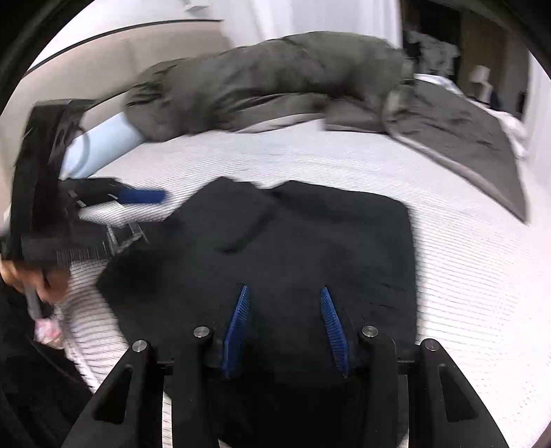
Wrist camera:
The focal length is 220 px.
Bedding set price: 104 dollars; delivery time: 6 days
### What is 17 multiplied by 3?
17 multiplied by 3 is 51.

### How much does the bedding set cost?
The bedding set costs 104 dollars.

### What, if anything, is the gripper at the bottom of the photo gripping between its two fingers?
It doesn't appear to be gripping anything, as its two fingers are spread apart.

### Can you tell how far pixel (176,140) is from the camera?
577 millimeters.

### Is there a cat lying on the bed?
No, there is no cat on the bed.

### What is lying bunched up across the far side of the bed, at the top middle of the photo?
It is a dark grey duvet or blanket.

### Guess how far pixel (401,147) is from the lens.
Close to 398 millimeters.

